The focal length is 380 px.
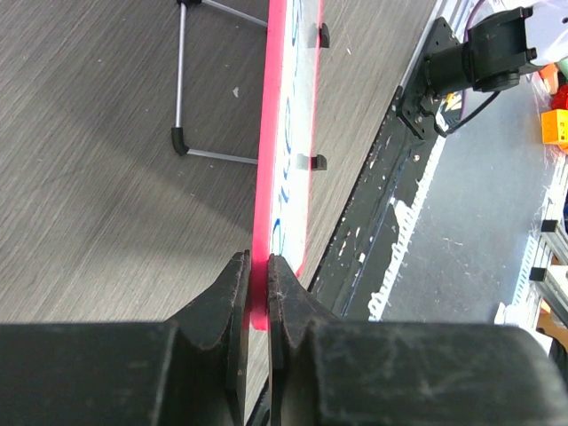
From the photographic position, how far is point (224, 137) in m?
0.379

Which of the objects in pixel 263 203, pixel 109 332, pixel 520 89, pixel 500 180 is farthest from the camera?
pixel 520 89

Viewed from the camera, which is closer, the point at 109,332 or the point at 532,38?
the point at 109,332

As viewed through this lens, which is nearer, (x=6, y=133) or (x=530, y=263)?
(x=6, y=133)

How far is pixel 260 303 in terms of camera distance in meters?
0.099

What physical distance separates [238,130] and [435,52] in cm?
35.7

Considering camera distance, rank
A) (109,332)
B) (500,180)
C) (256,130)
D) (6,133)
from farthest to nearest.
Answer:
(500,180) → (256,130) → (6,133) → (109,332)

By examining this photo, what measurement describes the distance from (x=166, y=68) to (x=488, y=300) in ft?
2.122

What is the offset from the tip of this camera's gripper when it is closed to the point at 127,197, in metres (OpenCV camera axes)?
(-0.123, -0.032, 0.172)

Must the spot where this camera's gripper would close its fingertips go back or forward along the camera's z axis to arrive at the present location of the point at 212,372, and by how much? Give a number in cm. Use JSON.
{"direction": "back", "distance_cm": 10.2}

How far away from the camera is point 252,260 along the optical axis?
0.131 meters

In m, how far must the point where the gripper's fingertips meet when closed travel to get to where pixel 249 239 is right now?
0.248

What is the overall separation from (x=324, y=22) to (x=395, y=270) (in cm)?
33.2

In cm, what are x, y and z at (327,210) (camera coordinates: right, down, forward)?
(5.0, -0.3, 46.2)

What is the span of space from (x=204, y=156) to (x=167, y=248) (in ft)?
0.308

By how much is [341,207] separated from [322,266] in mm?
78

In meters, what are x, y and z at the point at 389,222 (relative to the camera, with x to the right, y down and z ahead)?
(0.142, 0.013, 0.528)

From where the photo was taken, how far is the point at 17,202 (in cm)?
27.2

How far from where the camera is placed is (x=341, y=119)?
0.480 meters

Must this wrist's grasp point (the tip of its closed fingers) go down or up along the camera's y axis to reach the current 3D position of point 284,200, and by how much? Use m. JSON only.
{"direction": "up", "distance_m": 0.025}

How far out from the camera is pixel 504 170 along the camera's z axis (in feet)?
2.417

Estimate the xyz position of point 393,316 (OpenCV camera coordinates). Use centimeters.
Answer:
(14.9, 14.1, 53.0)

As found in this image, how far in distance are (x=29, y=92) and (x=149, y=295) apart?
0.614 feet

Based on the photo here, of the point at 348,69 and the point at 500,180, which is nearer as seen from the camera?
the point at 348,69

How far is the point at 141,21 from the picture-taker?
13.06 inches

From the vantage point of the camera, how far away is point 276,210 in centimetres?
14.7

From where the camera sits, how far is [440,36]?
60.0cm
